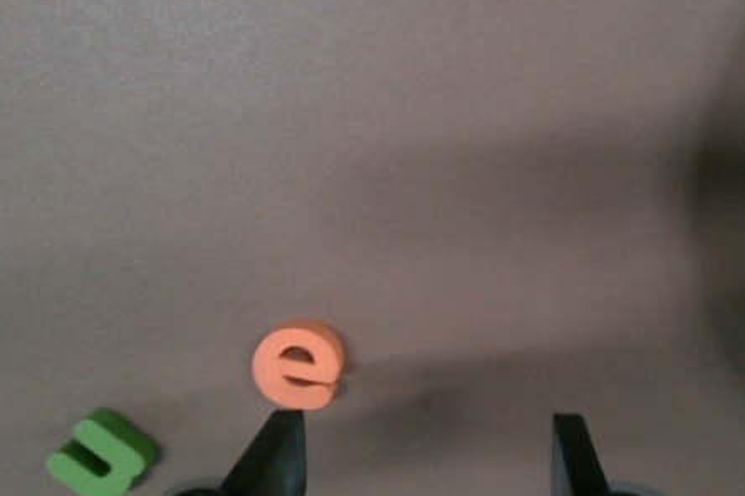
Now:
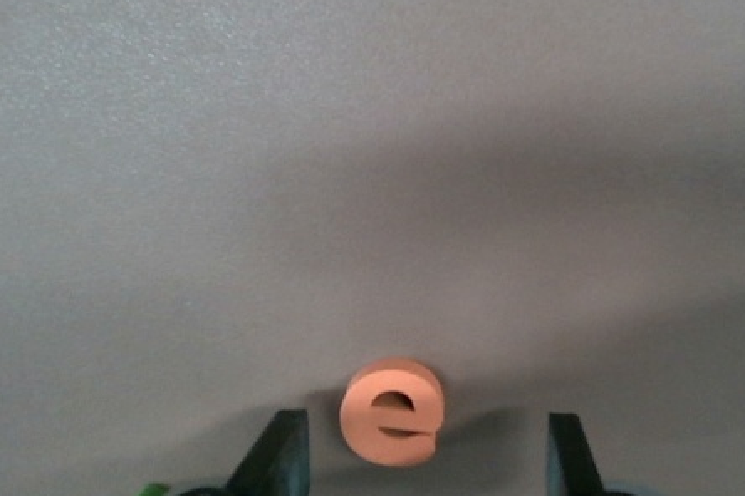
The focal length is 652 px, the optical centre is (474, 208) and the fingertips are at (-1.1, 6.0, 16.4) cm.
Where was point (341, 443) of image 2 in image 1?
[252, 385]
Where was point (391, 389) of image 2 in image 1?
[297, 345]
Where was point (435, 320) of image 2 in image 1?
[339, 292]
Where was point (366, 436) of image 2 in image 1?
[273, 382]
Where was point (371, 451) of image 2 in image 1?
[277, 395]
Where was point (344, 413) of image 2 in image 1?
[256, 360]
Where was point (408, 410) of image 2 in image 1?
[310, 364]
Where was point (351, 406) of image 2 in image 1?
[262, 355]
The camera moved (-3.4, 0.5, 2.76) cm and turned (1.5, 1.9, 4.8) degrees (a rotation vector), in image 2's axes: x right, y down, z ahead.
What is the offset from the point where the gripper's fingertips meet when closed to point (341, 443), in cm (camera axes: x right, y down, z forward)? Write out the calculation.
Match in image 1: (252, 385)
Lens distortion: small
Without the rotation = (252, 385) rotated by (-1.5, -1.9, -4.8) degrees = (242, 425)
Parallax in x = 242 − 341 = -99 px
Pixels from centre = 242 − 474 = -232 px
Depth = (focal length × move right − pixels from centre × move ahead) ÷ parallax = (652 × (-3.4) − (-232) × 2.76) ÷ (-99) = (-2216.8 − (-640.32)) ÷ (-99) = -1576.48 ÷ (-99) = 15.9 cm
Right of the camera = (x − centre x) × depth ÷ focal length = (341 − 474) × 15.9 ÷ 652 = -3.2 cm
Down from the camera = (y − centre y) × depth ÷ focal length = (443 − 208) × 15.9 ÷ 652 = 5.7 cm
Offset = (right, down, depth) − fingertips = (-3.2, 5.7, 15.9) − (-1.1, 6.0, 16.4) = (-2.1, -0.3, -0.5) cm
Between the fingers? maybe
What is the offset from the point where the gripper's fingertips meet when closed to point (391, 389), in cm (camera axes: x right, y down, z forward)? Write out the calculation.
Match in image 1: (297, 345)
Lens distortion: small
Without the rotation = (297, 345) rotated by (-1.5, -1.9, -4.8) degrees = (285, 380)
Parallax in x = 285 − 391 = -106 px
Pixels from centre = 285 − 474 = -189 px
Depth = (focal length × move right − pixels from centre × move ahead) ÷ parallax = (652 × (-3.4) − (-189) × 2.76) ÷ (-106) = (-2216.8 − (-521.64)) ÷ (-106) = -1695.16 ÷ (-106) = 16.0 cm
Right of the camera = (x − centre x) × depth ÷ focal length = (391 − 474) × 16.0 ÷ 652 = -2.0 cm
Down from the camera = (y − centre y) × depth ÷ focal length = (389 − 208) × 16.0 ÷ 652 = 4.4 cm
Offset = (right, down, depth) − fingertips = (-2.0, 4.4, 16.0) − (-1.1, 6.0, 16.4) = (-0.9, -1.6, -0.4) cm
Between the fingers? maybe
